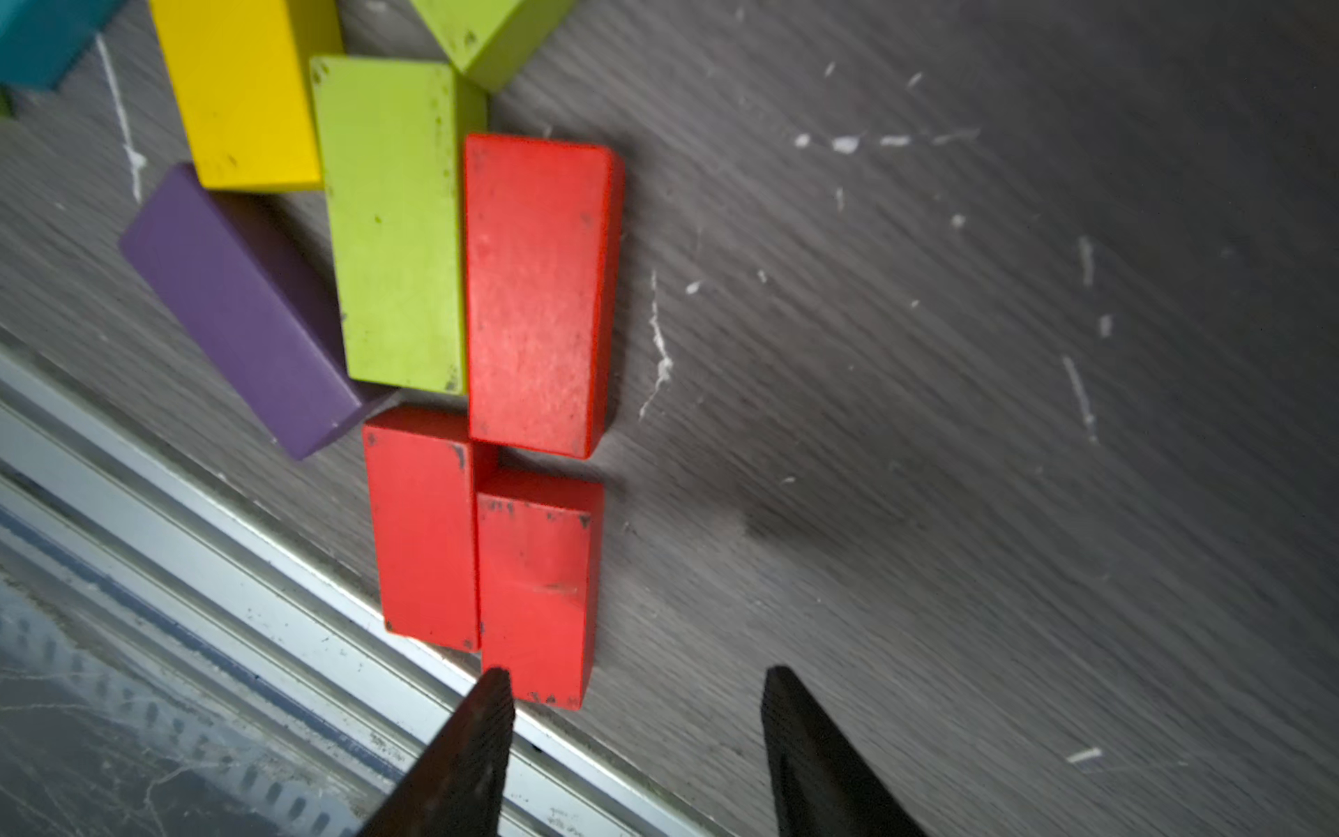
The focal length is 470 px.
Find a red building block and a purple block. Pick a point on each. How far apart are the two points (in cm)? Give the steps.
Red building block: pixel (541, 515), depth ≈ 11.1 cm
Purple block: pixel (220, 266), depth ≈ 10.2 cm
Gap across the image ≈ 8.6 cm
Depth gap = 11.1 − 10.2 = 0.9 cm
Total distance = √(gap across the image² + depth gap²) = √(8.6² + 0.9²) = 8.6 cm
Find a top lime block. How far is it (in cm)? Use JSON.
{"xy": [490, 33], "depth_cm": 8.0}
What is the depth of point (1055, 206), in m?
0.086
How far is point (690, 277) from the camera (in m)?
0.100
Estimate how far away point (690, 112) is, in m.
0.091
